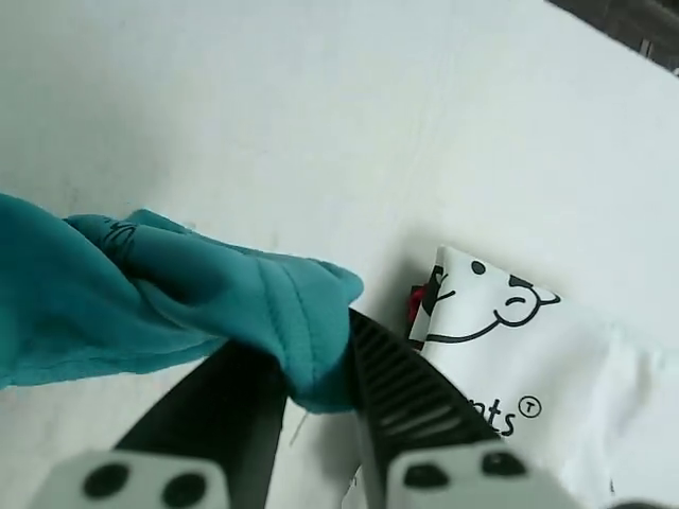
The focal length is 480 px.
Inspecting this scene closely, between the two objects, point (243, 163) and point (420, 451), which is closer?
point (420, 451)

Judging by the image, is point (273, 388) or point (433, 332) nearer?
point (273, 388)

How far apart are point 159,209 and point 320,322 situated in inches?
7.34

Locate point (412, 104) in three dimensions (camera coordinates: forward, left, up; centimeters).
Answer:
(32.2, -4.2, 10.1)

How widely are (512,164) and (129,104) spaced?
0.251 meters

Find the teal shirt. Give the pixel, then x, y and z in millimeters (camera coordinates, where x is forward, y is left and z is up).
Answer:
(128, 298), at (130, 60, -12)

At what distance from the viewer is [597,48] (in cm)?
36.8

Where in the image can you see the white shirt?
(530, 371)

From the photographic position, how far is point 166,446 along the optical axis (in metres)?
0.083

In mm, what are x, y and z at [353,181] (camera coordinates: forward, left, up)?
(307, -3, 47)

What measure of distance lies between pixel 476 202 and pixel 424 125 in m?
0.063

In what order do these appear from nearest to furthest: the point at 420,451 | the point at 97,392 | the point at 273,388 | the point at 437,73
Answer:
the point at 420,451
the point at 273,388
the point at 97,392
the point at 437,73

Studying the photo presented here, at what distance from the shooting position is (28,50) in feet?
0.856

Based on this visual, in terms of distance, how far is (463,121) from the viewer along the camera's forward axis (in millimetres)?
331

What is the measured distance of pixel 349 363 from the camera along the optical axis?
122mm

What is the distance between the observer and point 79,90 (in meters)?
0.267

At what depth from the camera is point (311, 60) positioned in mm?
304

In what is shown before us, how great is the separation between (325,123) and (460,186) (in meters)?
0.101

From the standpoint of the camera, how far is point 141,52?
10.90 inches
